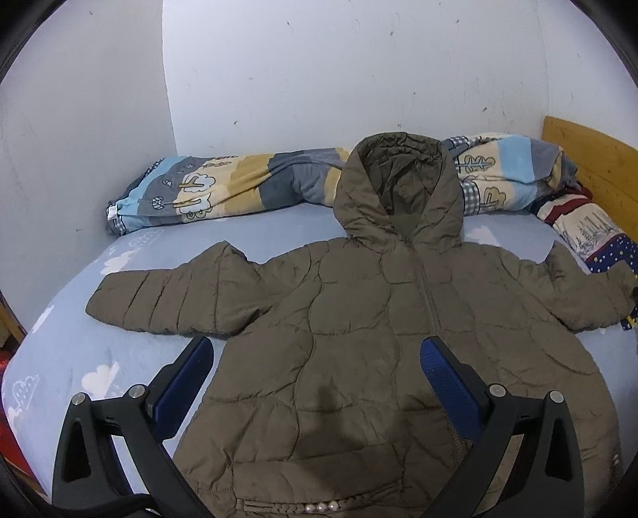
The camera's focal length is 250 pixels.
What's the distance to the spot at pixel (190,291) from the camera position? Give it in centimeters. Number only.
34.2

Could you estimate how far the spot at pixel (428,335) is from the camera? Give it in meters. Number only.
0.261

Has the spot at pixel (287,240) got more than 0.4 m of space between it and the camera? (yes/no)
Yes.

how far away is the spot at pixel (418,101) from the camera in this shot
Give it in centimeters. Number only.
82.1

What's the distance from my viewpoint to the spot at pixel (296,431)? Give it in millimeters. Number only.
185

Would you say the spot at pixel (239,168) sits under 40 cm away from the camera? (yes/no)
No.

